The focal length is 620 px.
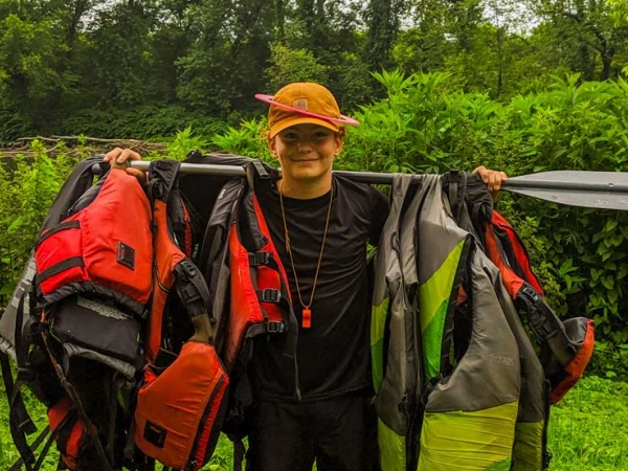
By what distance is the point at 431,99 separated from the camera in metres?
4.39

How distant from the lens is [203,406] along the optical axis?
6.62 ft

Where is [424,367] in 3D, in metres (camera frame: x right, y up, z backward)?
(0.38, -0.45, -2.12)

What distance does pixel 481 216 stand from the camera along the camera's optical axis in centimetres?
240

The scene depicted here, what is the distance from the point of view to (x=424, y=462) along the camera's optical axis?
6.65 ft

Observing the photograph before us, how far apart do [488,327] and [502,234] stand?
0.54m

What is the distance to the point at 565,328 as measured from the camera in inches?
87.2

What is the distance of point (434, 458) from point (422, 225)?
0.83 metres

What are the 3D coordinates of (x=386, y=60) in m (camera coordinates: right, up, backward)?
(4.75, 11.40, -40.32)

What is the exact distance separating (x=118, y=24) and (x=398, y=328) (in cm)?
5330

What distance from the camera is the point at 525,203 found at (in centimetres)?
461

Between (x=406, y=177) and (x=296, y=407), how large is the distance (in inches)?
38.6

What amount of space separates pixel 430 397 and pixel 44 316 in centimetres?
124

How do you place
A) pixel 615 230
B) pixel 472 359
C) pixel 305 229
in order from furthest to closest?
1. pixel 615 230
2. pixel 305 229
3. pixel 472 359

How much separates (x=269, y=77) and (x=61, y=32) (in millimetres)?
17503

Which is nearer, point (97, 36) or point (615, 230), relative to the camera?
point (615, 230)

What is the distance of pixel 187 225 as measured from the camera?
237cm

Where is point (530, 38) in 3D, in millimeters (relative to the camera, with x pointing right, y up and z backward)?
(11948, 10901, -33943)

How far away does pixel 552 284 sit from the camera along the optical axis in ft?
14.3

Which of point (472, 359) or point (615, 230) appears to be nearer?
point (472, 359)

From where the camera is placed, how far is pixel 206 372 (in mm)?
1995

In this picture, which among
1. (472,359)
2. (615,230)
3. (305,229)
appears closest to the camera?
(472,359)

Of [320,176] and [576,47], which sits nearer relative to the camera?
[320,176]
